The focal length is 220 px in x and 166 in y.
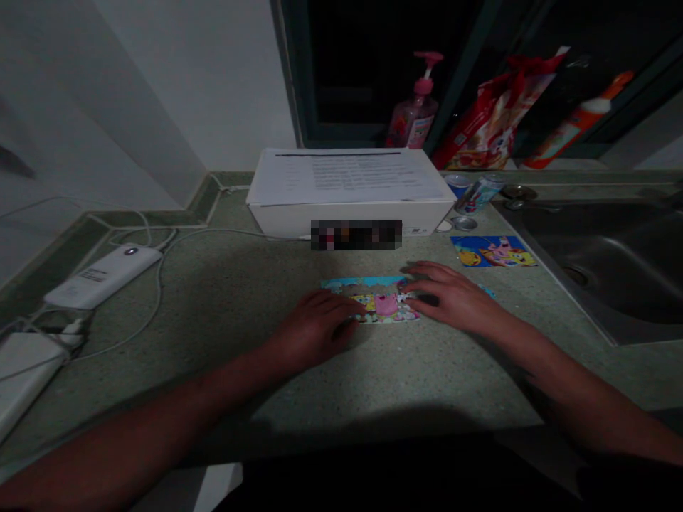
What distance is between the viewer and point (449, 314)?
291mm

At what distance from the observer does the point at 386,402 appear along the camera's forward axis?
0.276 metres

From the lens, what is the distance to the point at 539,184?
579 millimetres

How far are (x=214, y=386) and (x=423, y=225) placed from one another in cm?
44.5

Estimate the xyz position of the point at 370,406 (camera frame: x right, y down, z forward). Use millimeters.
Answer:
(37, 247, 274)

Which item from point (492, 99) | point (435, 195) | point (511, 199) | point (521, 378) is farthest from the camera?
point (511, 199)

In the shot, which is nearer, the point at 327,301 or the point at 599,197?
the point at 327,301

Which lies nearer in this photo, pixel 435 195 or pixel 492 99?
pixel 435 195

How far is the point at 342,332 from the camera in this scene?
0.973 feet

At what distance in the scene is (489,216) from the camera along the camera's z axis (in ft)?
1.691

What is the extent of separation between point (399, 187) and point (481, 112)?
311mm

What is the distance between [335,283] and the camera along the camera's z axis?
15.36 inches

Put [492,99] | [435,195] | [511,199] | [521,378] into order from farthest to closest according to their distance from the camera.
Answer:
[511,199]
[492,99]
[435,195]
[521,378]

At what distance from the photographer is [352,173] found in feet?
1.330

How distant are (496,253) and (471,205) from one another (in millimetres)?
155

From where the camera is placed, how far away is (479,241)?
459 mm

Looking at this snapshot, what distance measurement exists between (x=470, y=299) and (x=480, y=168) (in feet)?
1.531

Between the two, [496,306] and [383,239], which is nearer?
[496,306]

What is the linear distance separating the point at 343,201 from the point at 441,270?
209 mm

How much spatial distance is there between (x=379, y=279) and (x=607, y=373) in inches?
14.44

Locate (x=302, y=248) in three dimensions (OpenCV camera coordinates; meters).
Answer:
(-0.076, -0.018, 0.440)

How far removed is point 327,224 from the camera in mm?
422

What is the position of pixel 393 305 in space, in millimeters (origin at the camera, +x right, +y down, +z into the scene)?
(87, 108, 360)
